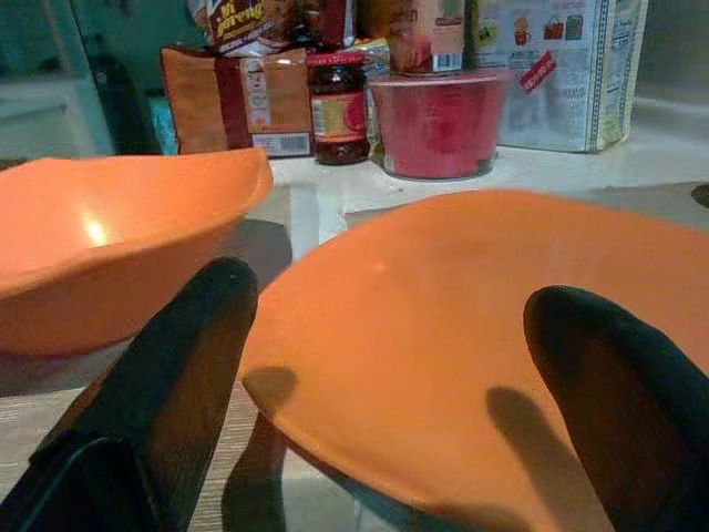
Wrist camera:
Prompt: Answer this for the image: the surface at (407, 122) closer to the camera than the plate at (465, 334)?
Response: No

